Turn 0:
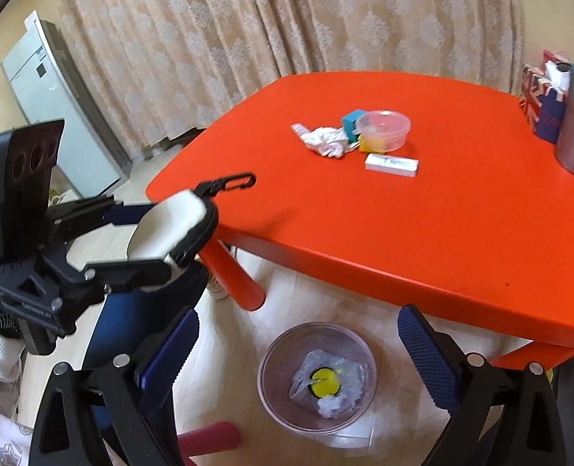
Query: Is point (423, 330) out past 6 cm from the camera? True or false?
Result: True.
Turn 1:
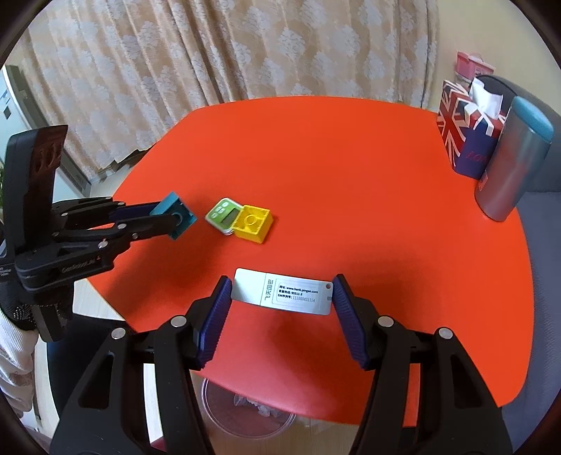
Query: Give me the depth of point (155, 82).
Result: Around 86.6 cm.
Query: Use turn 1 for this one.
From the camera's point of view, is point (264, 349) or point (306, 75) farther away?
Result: Point (306, 75).
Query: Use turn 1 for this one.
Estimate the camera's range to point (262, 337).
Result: Around 18.3 cm.
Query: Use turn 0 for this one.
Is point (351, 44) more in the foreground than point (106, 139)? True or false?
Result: True.
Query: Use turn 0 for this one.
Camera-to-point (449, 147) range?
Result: Around 26.7 cm.
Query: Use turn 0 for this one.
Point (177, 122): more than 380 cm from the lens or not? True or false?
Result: False.
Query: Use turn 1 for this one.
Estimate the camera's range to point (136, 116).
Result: Around 106.8 cm.
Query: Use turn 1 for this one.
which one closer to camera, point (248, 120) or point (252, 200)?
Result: Point (252, 200).
